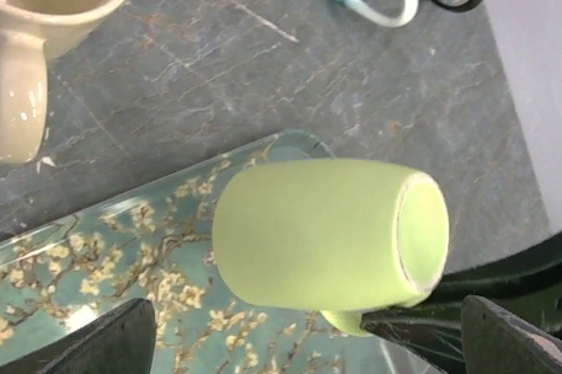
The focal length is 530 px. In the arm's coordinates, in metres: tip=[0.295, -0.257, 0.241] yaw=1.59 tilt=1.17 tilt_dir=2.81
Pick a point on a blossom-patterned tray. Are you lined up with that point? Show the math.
Blossom-patterned tray: pixel (258, 373)
Where the gripper would land if lowered straight down: (73, 319)
Offset right in the image ≈ 0.135 m
Offset up in the image ≈ -0.040 m
Image right, in the arm's axes = (cos(yaw), sin(yaw)) = (cos(1.59), sin(1.59)) = (-0.019, 1.000)
Image up, in the arm's axes = (-sin(yaw), cos(yaw)) = (-1.000, -0.019)
Move = offset right × image right + offset up × image up = 0.135 × (-0.019, 1.000) + (-0.040) × (-1.000, -0.019) = (0.037, 0.136) m
New position = tip + move = (0.295, -0.257) + (0.037, 0.136) = (0.332, -0.121) m
Distance to move = √(0.037² + 0.136²) = 0.141 m
Lined up (within 0.02 m)? 0.141 ≥ 0.02, so no
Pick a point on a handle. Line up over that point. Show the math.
Handle: pixel (11, 78)
Where the gripper would land if lowered straight down: (73, 319)
Offset right in the image ≈ -0.062 m
Offset up in the image ≈ 0.089 m
Image right, in the arm's axes = (cos(yaw), sin(yaw)) = (cos(1.59), sin(1.59)) = (-0.019, 1.000)
Image up, in the arm's axes = (-sin(yaw), cos(yaw)) = (-1.000, -0.019)
Move = offset right × image right + offset up × image up = -0.062 × (-0.019, 1.000) + 0.089 × (-1.000, -0.019) = (-0.088, -0.064) m
New position = tip + move = (0.295, -0.257) + (-0.088, -0.064) = (0.207, -0.321) m
Distance to move = √((-0.088)² + (-0.064)²) = 0.109 m
Already lined up (within 0.02 m)? 0.109 ≥ 0.02, so no
